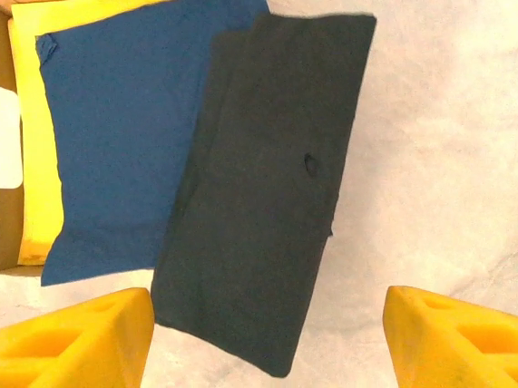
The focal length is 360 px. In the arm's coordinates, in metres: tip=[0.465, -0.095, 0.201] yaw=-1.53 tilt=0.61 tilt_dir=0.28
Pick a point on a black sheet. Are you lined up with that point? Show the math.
Black sheet: at (264, 198)
Going straight down, the gripper lands at: (296, 262)
Offset right in the picture ≈ -0.019 m
Offset up in the picture ≈ 0.035 m
Picture right, in the arm's axes = (cos(yaw), sin(yaw)) = (cos(-1.53), sin(-1.53)) = (0.041, -0.999)
Picture up, in the arm's axes = (-sin(yaw), cos(yaw)) = (0.999, 0.041)
Move = offset right * picture right + offset up * picture up = -0.019 * (0.041, -0.999) + 0.035 * (0.999, 0.041) = (0.034, 0.020) m
Target = tip + move = (0.465, -0.095) + (0.034, 0.020) = (0.499, -0.075) m
Distance to move = sqrt(0.034^2 + 0.020^2) = 0.039 m
Lined up (within 0.02 m)? 0.039 >= 0.02, so no
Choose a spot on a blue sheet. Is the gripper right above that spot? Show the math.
Blue sheet: at (114, 134)
Going straight down, the gripper lands at: (296, 262)
Offset right in the picture ≈ -0.139 m
Offset up in the picture ≈ 0.088 m
Picture right, in the arm's axes = (cos(yaw), sin(yaw)) = (cos(-1.53), sin(-1.53)) = (0.041, -0.999)
Picture up, in the arm's axes = (-sin(yaw), cos(yaw)) = (0.999, 0.041)
Move = offset right * picture right + offset up * picture up = -0.139 * (0.041, -0.999) + 0.088 * (0.999, 0.041) = (0.082, 0.142) m
Target = tip + move = (0.465, -0.095) + (0.082, 0.142) = (0.547, 0.047) m
Distance to move = sqrt(0.082^2 + 0.142^2) = 0.164 m
Lined up (within 0.02 m)? 0.164 >= 0.02, so no
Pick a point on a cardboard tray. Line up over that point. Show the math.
Cardboard tray: at (2, 226)
Going straight down, the gripper lands at: (296, 262)
Offset right in the picture ≈ -0.221 m
Offset up in the picture ≈ 0.019 m
Picture right, in the arm's axes = (cos(yaw), sin(yaw)) = (cos(-1.53), sin(-1.53)) = (0.041, -0.999)
Picture up, in the arm's axes = (-sin(yaw), cos(yaw)) = (0.999, 0.041)
Move = offset right * picture right + offset up * picture up = -0.221 * (0.041, -0.999) + 0.019 * (0.999, 0.041) = (0.010, 0.222) m
Target = tip + move = (0.465, -0.095) + (0.010, 0.222) = (0.475, 0.127) m
Distance to move = sqrt(0.010^2 + 0.222^2) = 0.222 m
Lined up before moving (within 0.02 m)? 0.222 >= 0.02, so no
